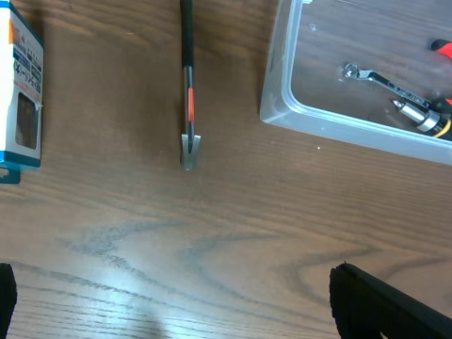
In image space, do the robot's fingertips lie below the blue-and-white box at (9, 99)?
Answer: Yes.
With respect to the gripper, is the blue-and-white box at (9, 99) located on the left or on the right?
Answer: Left.
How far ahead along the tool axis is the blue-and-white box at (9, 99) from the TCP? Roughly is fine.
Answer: 17 centimetres.
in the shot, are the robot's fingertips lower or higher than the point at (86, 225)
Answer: Lower.
